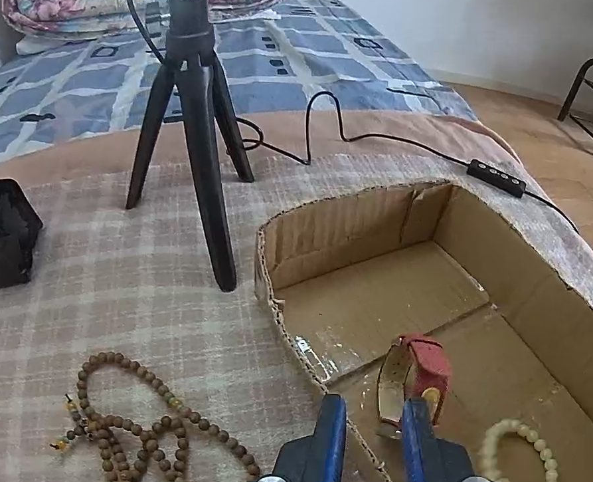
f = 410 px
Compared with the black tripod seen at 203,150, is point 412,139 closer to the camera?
no
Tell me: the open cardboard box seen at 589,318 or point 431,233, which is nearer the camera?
That would be the open cardboard box seen at 589,318.
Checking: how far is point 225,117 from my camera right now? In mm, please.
The depth is 314 mm.
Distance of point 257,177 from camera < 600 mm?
yes
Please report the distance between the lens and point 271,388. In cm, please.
It's 23.2 cm away.
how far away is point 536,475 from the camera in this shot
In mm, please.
It's roughly 181 mm from the lens.
